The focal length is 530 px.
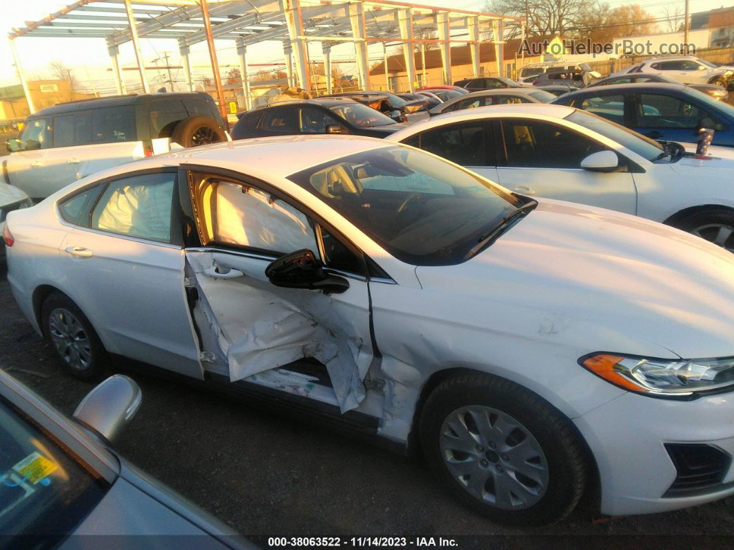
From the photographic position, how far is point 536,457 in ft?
6.61

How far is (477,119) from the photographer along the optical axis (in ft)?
16.6

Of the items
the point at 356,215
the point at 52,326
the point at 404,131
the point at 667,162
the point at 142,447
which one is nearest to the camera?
the point at 356,215

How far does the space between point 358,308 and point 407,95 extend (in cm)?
1844

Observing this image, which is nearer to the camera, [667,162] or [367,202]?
[367,202]

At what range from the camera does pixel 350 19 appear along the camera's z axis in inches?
1011

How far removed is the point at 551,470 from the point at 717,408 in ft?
1.98

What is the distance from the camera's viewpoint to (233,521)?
7.90 feet

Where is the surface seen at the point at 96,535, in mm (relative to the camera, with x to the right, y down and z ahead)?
(-634, 610, 1233)

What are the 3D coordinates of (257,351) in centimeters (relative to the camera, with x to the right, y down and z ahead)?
(-58, 41, 280)

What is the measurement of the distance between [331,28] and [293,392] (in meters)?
30.3

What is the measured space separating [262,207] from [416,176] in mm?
953

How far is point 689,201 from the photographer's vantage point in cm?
415

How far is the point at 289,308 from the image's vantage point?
2801mm

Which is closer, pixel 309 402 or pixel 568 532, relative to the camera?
pixel 568 532

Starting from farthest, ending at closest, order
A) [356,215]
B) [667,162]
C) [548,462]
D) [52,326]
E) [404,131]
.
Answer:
[404,131]
[667,162]
[52,326]
[356,215]
[548,462]

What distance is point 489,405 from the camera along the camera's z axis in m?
2.04

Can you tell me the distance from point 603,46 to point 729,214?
176 feet

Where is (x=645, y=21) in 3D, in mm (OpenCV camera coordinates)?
(31204, -28453, 58938)

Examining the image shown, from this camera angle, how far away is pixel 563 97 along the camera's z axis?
720 centimetres

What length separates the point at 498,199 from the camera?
3.16m

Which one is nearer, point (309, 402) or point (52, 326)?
point (309, 402)

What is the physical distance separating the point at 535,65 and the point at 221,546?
112 feet
